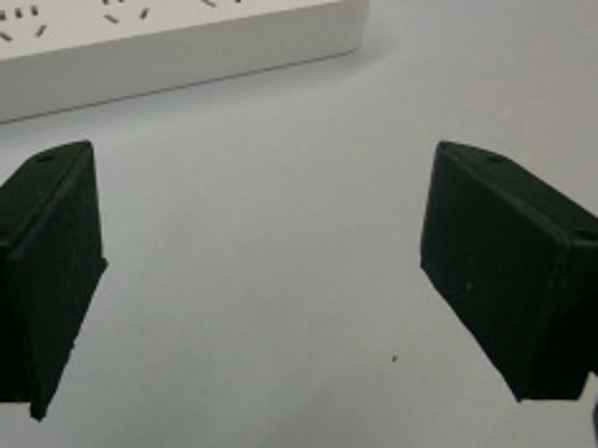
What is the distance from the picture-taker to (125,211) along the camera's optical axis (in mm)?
200

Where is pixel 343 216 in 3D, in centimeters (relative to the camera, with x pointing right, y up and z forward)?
(1.6, 0.3, 21.4)

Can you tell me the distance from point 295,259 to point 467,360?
0.065 meters

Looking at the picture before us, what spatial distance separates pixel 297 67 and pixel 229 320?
135 mm

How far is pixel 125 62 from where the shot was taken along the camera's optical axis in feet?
0.712

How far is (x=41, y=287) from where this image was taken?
0.076 meters

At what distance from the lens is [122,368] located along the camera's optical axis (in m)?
0.167

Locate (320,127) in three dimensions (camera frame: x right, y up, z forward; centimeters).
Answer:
(0.8, 4.2, 24.1)

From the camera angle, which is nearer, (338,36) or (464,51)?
(338,36)

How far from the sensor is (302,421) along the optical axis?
0.548 feet

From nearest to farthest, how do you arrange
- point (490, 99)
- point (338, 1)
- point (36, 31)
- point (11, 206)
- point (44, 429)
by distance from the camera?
point (11, 206) → point (44, 429) → point (36, 31) → point (338, 1) → point (490, 99)

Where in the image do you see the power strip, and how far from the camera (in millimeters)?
(133,21), 215 millimeters

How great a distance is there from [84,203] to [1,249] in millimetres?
25

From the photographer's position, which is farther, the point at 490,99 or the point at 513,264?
the point at 490,99

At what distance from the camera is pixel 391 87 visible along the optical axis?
0.861 ft

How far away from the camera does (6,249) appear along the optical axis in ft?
0.224

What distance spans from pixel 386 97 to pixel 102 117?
128mm

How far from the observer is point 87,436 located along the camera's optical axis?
154mm
